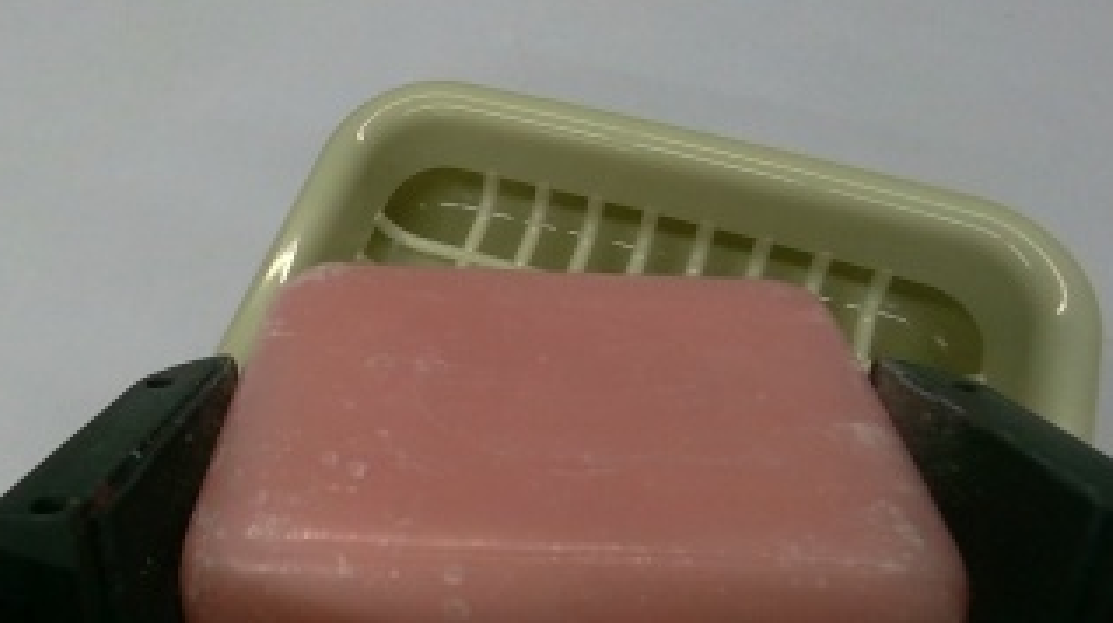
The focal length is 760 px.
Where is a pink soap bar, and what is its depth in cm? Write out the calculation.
Position in the image: (565, 498)
Edge pixels: (208, 476), (928, 503)
Span in pixels = √((928 − 208)² + (503 − 476)²) = 721 px
True span ≈ 7.0 cm
Depth = focal length × true span ÷ span in pixels = 760 × 7.0 ÷ 721 = 7.4 cm
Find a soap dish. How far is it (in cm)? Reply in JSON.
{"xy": [474, 176], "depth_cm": 13.8}
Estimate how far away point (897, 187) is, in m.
0.117
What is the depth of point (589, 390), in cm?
8.0
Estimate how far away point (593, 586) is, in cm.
6.6
